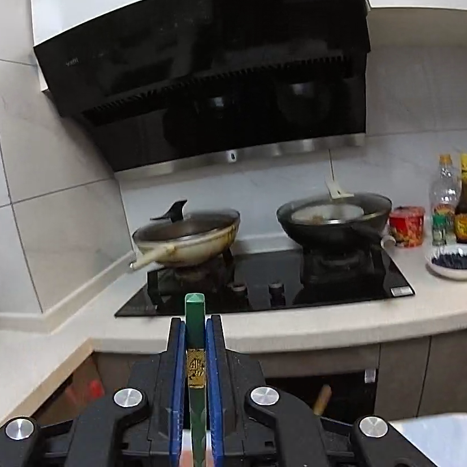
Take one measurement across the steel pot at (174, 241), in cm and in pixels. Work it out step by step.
Actual size ≈ 30.4 cm
Opposite edges: (132, 236), (237, 230)
Size in pixels = sqrt((237 - 132)^2 + (236 - 230)^2) = 105 px
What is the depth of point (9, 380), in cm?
64.5
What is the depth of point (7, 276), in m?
0.858
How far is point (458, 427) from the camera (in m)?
0.365
